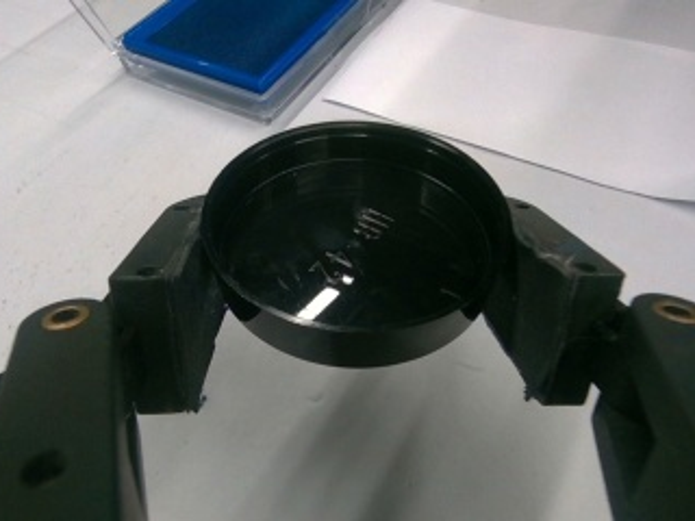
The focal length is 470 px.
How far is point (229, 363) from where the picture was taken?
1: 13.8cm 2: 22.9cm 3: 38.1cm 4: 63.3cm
1: 13.8cm
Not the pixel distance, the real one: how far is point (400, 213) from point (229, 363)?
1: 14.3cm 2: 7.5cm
2: 7.5cm
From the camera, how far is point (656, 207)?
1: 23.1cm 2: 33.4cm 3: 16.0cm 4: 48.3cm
3: 16.0cm
